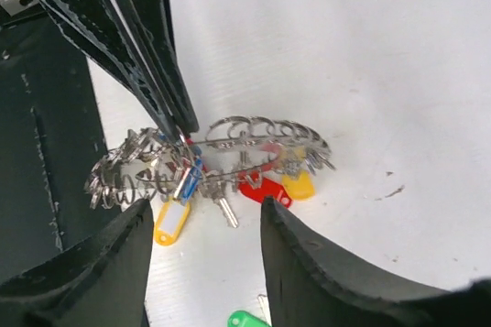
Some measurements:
The straight-line distance between the gripper tips and the yellow tag at <172, 217> is 20.3 centimetres.
